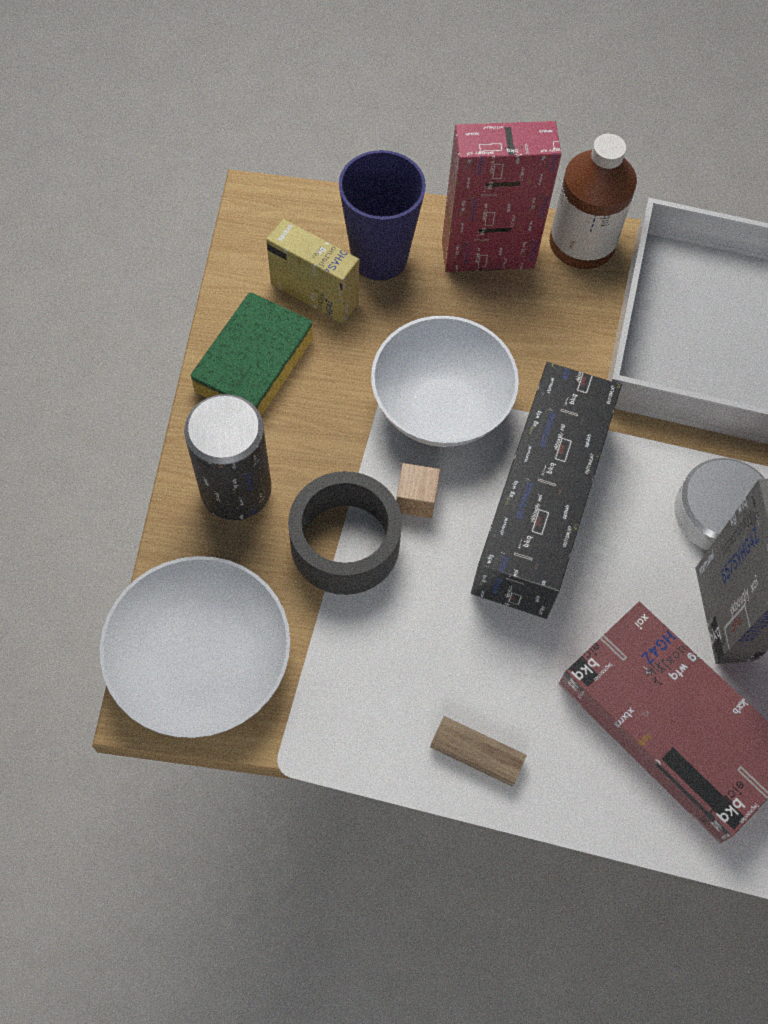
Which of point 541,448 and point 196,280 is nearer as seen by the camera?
point 541,448

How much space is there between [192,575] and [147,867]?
79.7 cm

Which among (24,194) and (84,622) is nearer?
(84,622)

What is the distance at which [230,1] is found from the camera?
2372 mm

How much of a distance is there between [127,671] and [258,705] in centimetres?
12.0

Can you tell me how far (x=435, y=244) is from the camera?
1.215 m

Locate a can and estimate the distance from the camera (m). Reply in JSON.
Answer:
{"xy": [229, 456], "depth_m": 0.970}

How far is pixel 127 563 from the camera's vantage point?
186.2cm

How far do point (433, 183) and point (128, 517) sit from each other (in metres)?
0.852

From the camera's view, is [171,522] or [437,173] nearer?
[171,522]

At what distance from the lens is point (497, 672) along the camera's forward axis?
102.5 centimetres

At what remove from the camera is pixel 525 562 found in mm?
992

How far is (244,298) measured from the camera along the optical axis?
45.11 inches

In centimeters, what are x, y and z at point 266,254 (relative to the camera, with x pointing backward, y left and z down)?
(-120.4, 12.0, -26.3)

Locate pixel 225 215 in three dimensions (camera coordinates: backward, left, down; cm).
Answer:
(-122.3, 16.4, -30.8)

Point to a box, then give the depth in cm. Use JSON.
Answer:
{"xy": [546, 491], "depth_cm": 102.0}

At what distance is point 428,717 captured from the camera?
3.302 ft

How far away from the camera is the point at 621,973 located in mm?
1628

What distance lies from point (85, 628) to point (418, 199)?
988mm
